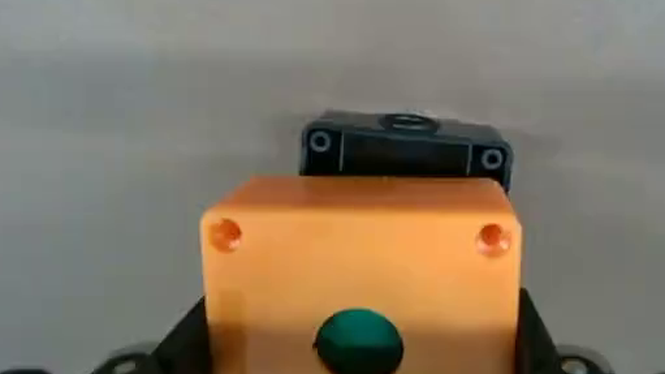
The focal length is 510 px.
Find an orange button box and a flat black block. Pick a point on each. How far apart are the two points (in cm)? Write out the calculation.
Orange button box: at (362, 318), depth ≈ 12.1 cm
Flat black block: at (404, 147), depth ≈ 16.4 cm
Offset in the image plane ≈ 4.1 cm
Depth offset = 16.4 − 12.1 = 4.3 cm
Distance = √(offset in the image plane² + depth offset²) = √(4.1² + 4.3²) = 5.9 cm
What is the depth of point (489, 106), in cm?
19.2
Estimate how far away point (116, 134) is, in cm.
20.0
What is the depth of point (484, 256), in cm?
11.7
